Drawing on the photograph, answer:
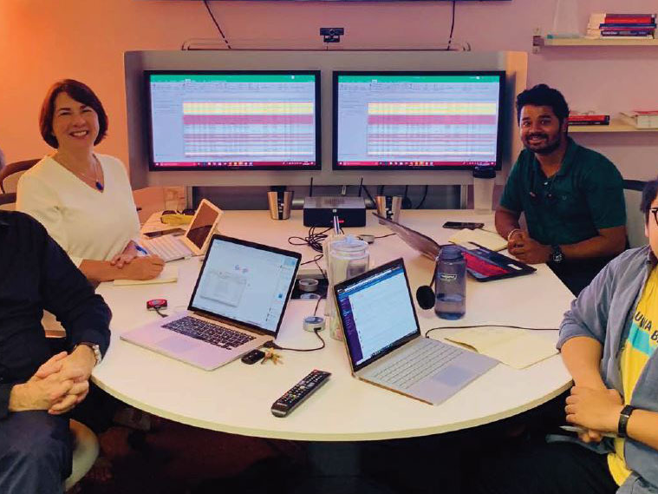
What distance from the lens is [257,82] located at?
3.37 m

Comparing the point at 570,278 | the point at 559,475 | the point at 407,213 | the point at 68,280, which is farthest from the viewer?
the point at 407,213

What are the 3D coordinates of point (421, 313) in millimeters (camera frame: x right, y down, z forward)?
(258, 186, 2263)

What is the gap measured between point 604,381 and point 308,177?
192cm

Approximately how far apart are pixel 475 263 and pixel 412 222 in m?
0.71

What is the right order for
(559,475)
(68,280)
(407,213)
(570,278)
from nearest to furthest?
(559,475), (68,280), (570,278), (407,213)

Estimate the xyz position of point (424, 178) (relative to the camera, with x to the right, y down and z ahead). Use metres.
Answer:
(0.41, -0.30, 3.53)

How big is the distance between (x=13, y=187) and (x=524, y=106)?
2220 mm

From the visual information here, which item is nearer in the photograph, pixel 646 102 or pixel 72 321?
pixel 72 321

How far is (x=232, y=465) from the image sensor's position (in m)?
2.75

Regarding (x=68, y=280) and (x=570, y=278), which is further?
(x=570, y=278)

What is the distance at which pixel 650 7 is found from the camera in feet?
12.0

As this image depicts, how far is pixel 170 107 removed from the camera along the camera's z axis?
338cm

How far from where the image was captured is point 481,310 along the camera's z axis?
7.51ft

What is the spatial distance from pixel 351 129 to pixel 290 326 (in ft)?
4.80

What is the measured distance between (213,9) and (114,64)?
53cm

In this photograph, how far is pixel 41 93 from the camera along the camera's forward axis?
12.5 feet

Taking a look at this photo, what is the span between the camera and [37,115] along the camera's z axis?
12.6 ft

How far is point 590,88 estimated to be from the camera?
3.77 meters

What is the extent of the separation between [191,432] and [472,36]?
2151mm

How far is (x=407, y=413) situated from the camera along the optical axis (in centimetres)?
169

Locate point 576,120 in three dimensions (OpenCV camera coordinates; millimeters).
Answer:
(1094, -561, 3604)

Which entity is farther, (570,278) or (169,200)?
(169,200)
